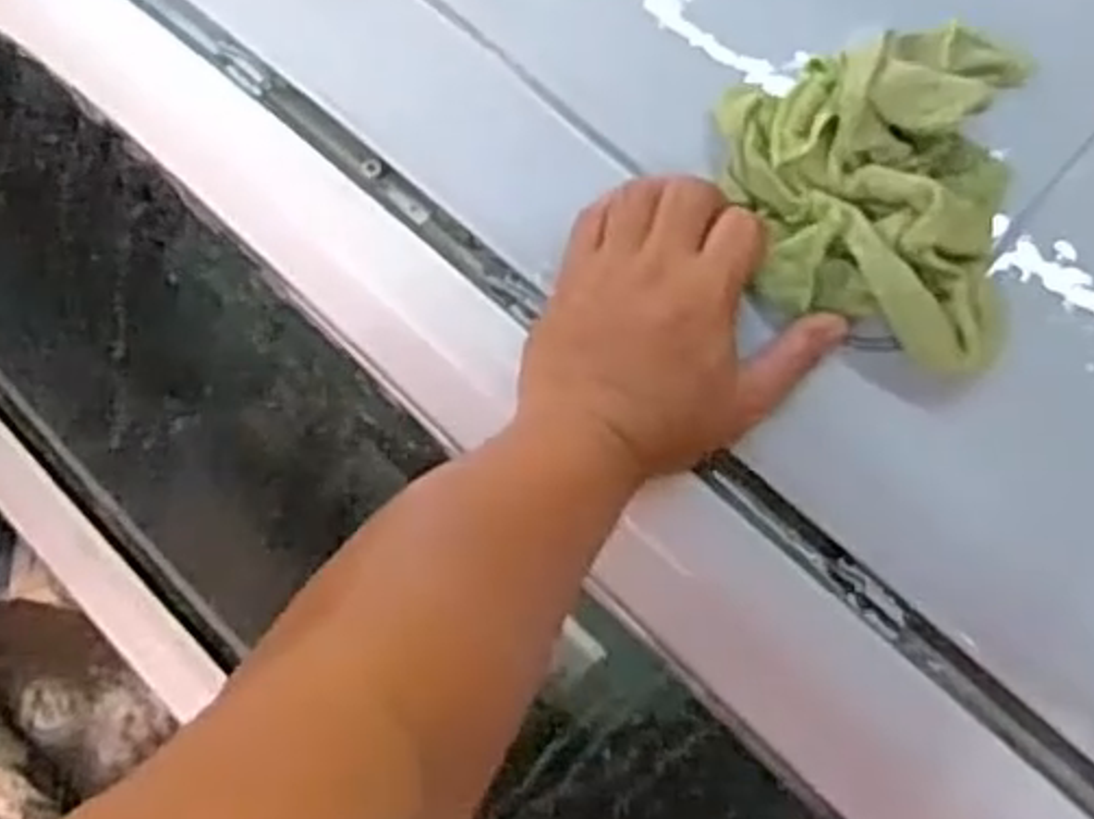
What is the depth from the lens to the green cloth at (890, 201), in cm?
59.8
